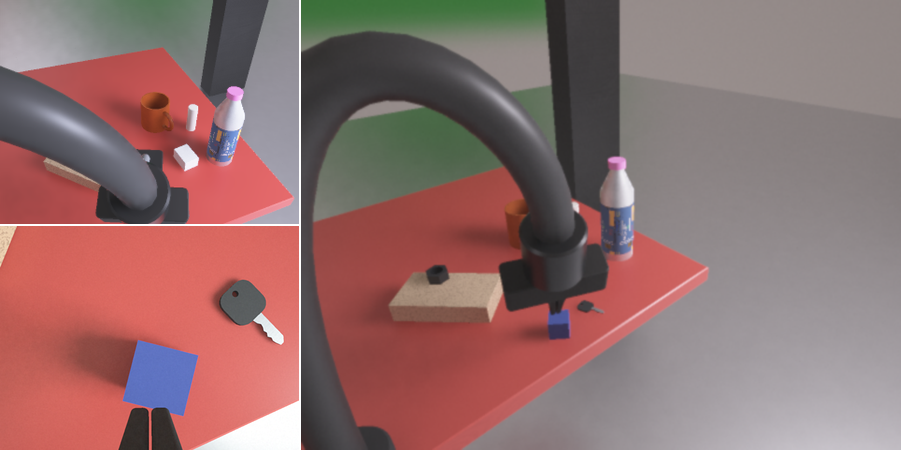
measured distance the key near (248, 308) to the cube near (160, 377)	0.072 metres
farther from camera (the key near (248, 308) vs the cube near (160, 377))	the key
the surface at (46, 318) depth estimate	0.144 metres
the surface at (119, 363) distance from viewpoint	0.143 metres
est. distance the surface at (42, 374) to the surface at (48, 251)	0.075 metres
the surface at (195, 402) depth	0.144 metres
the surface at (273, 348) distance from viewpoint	0.146 metres
